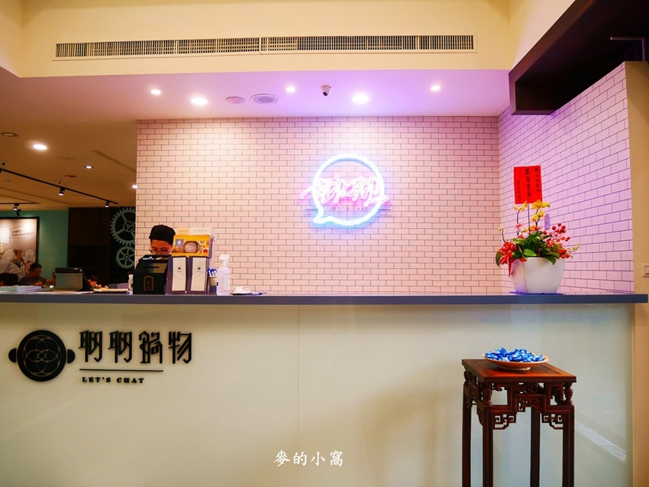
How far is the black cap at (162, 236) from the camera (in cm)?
316.5
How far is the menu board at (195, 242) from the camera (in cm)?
267.0
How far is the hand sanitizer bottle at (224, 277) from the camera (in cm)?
248.8
